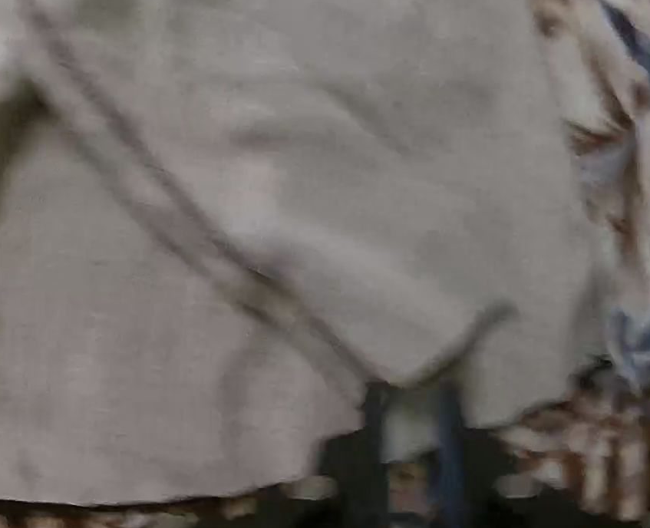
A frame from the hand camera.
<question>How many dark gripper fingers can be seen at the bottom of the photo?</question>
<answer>There are two gripper fingers at the bottom.</answer>
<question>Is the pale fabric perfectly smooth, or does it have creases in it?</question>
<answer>The pale fabric has some creases and folds in it.</answer>
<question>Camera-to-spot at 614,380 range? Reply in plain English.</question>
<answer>The spot at 614,380 is at a depth of 164 millimetres.</answer>
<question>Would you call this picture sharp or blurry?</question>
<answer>Blurry</answer>
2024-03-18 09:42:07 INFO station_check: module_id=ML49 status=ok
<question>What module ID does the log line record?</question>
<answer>Module ID ML49</answer>
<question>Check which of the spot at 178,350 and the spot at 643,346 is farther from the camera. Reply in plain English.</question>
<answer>Between the spot at 178,350 and the spot at 643,346, the object deeper in the scene is the spot at 643,346.</answer>
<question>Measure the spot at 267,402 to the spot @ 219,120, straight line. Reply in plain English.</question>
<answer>The distance separating the spot at 267,402 and the spot @ 219,120 is roughly 88 millimetres.</answer>
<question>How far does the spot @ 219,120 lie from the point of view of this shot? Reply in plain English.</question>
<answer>From the lens, the spot @ 219,120 is about 138 millimetres away.</answer>
